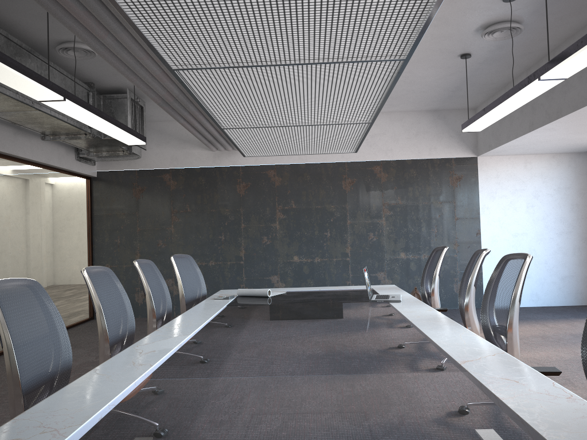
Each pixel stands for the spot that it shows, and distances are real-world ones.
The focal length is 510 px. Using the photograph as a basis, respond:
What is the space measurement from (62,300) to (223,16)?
661cm

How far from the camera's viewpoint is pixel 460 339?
2.67 metres

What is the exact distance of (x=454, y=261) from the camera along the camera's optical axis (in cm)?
852

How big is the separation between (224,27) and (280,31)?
0.27 m

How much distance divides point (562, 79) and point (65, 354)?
391cm

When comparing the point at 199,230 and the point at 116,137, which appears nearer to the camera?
the point at 116,137

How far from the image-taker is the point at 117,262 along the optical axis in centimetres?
871

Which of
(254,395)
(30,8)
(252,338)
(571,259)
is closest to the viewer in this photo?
(254,395)

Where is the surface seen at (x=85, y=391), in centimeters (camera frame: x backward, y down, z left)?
(-197, 66, 80)

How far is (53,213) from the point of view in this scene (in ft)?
24.5

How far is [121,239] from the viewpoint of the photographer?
28.6ft

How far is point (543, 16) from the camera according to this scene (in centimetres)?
489

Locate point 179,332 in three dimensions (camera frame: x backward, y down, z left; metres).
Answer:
(-3.14, 0.69, 0.71)

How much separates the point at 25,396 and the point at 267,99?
2.41 metres

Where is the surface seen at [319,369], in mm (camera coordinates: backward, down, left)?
(-2192, 644, -112)

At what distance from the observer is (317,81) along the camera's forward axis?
3271 mm

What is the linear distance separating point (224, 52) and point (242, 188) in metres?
5.99

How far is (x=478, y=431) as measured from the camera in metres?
1.46

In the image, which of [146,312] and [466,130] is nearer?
[466,130]

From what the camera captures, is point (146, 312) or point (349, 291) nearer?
point (349, 291)

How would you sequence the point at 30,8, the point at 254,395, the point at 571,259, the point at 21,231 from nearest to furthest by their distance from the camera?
the point at 254,395
the point at 30,8
the point at 21,231
the point at 571,259

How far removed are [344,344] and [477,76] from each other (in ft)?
17.4

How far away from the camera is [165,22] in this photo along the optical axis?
2312mm
